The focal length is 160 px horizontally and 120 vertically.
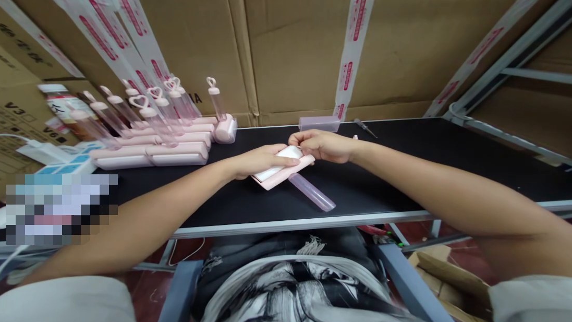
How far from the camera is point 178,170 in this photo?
376 millimetres

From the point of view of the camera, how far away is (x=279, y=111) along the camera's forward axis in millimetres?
495

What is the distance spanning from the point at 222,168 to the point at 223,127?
0.21 metres

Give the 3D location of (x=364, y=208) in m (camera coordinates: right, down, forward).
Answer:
(0.140, 0.114, 0.319)

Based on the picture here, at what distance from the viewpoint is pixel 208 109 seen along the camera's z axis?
0.45m

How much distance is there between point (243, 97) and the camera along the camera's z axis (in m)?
0.44

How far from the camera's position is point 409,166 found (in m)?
0.26

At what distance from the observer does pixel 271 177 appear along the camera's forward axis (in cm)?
28.9

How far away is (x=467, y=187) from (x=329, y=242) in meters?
0.33

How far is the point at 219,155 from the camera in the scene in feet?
1.52

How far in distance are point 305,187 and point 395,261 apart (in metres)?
0.35

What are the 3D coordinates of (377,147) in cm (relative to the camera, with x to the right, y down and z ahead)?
(13.9, -2.7, 27.3)

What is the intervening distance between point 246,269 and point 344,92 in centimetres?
63.4

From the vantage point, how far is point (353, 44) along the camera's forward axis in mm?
387

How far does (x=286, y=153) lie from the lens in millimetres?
302

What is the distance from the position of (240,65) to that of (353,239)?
0.66 m

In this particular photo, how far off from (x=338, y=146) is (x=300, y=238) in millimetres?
352

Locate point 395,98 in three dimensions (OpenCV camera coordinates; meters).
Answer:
(0.320, -0.244, 0.531)
